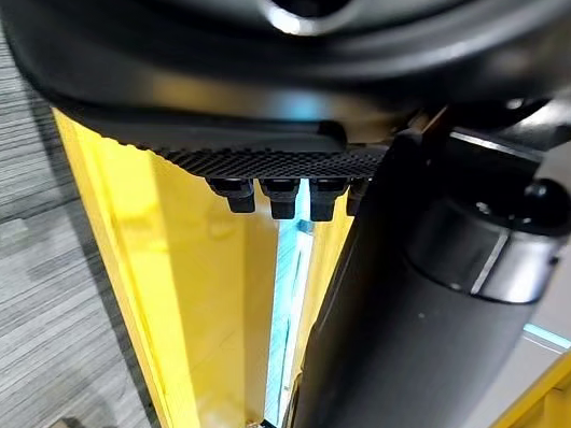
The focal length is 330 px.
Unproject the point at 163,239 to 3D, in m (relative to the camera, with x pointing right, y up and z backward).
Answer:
(-0.224, -0.050, -0.623)

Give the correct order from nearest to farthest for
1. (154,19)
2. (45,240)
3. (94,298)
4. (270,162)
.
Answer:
(154,19) → (270,162) → (45,240) → (94,298)

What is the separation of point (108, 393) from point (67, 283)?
1.267ft

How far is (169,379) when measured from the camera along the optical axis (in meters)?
0.794

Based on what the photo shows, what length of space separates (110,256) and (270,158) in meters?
0.592

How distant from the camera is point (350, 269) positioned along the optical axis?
0.059 m

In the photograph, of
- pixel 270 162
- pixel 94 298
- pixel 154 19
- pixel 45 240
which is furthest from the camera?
pixel 94 298

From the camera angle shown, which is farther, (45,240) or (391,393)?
(45,240)

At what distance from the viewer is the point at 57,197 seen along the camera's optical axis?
65.7 cm

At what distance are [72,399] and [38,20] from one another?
1025mm

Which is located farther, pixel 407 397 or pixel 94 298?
pixel 94 298

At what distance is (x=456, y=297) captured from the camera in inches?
1.85

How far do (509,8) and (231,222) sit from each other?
0.743 m

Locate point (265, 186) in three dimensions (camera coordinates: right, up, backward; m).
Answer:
(-0.009, 0.013, -0.161)

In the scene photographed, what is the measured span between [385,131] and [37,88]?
2.31 inches

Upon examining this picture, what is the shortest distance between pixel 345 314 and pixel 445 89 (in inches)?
1.58

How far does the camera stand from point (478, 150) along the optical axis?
0.049 m

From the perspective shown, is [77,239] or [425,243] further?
[77,239]

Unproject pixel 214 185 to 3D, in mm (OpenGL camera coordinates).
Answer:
(-33, 13, -158)

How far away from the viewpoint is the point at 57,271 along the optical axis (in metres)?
0.693

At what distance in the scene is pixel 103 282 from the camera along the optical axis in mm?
784

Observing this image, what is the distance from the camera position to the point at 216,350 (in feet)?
3.021

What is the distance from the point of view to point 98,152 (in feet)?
1.588
